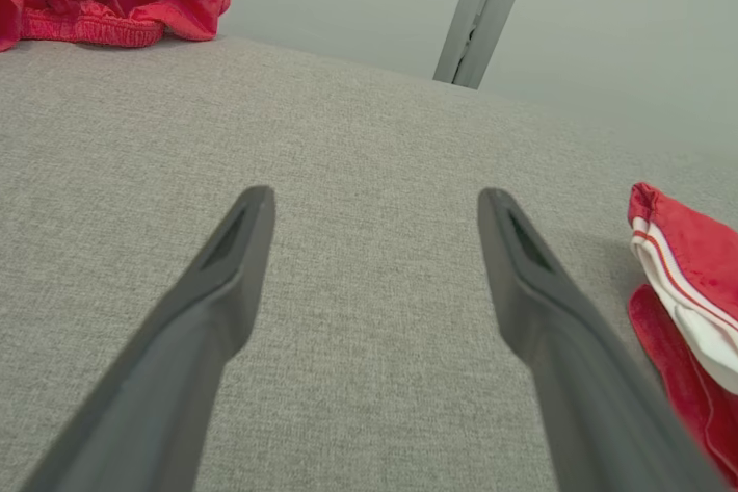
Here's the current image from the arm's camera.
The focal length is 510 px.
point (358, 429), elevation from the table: 0.0 cm
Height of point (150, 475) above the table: 11.6 cm
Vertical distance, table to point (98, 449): 11.9 cm
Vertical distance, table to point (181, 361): 11.8 cm
